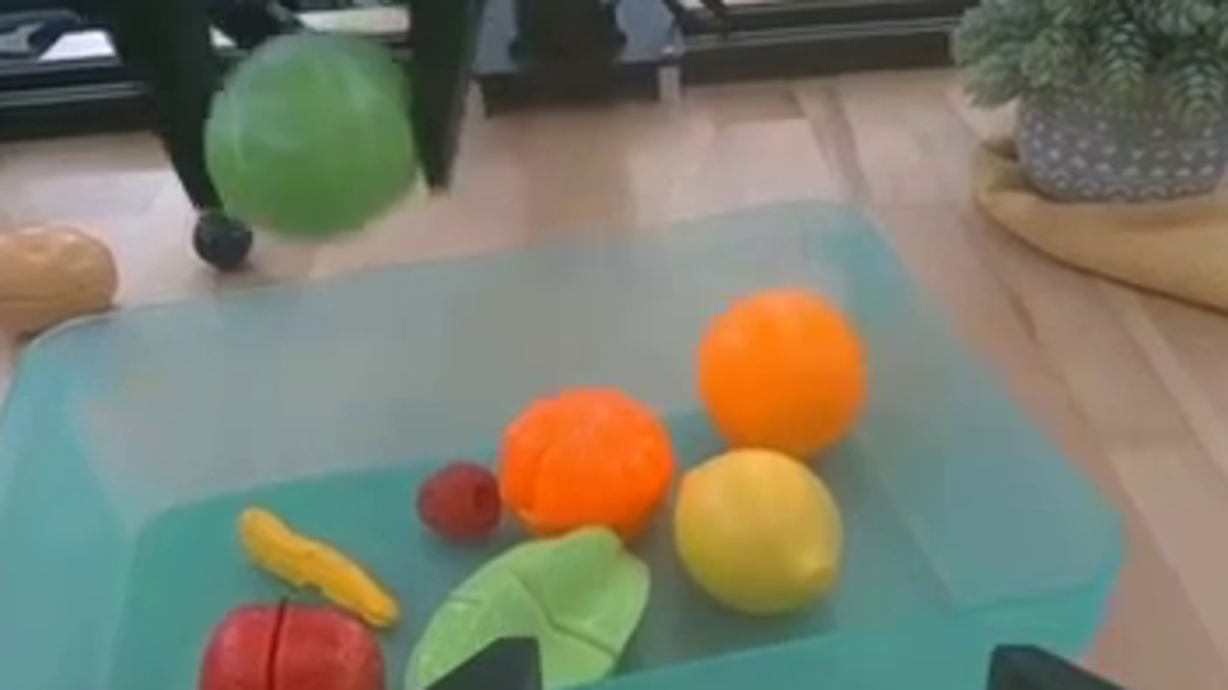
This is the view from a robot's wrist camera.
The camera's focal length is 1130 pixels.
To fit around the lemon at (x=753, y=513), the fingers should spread 1.7 in.
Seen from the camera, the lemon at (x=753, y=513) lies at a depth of 11.6 in.
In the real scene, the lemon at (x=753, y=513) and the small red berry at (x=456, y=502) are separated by 3.8 in, point to point.
